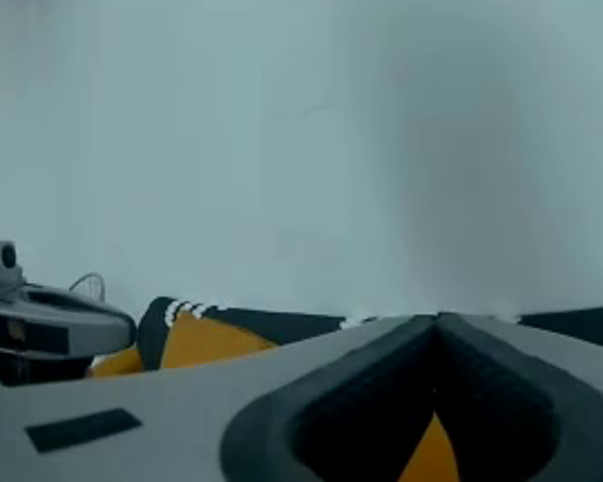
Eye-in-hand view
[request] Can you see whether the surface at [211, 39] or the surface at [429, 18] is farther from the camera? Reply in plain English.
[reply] Seen from the camera, of the surface at [211, 39] and the surface at [429, 18] the further one is the surface at [211, 39].
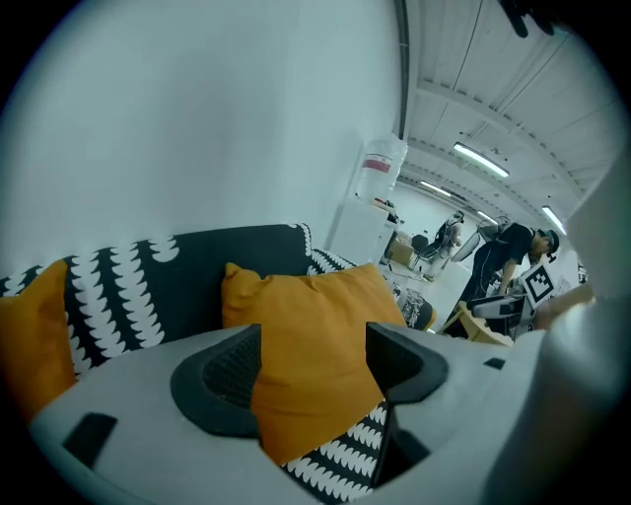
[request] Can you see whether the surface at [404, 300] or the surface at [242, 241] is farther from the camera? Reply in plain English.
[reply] Seen from the camera, of the surface at [404, 300] and the surface at [242, 241] the further one is the surface at [404, 300].
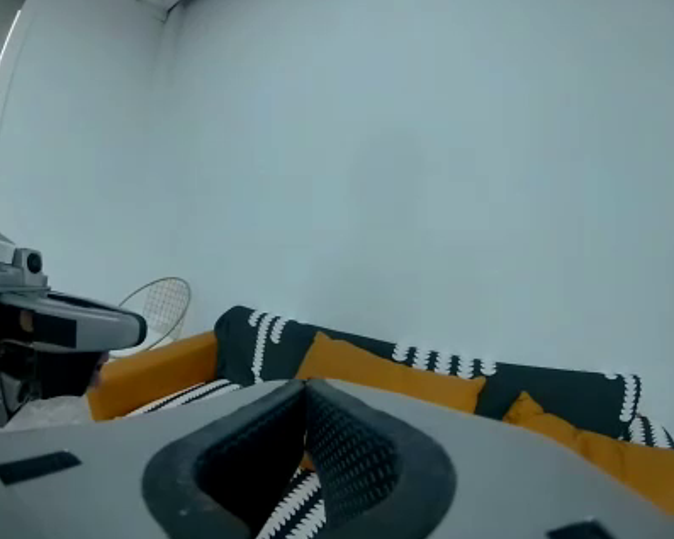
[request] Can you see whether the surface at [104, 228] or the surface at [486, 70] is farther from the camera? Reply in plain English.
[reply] Seen from the camera, of the surface at [104, 228] and the surface at [486, 70] the further one is the surface at [104, 228].
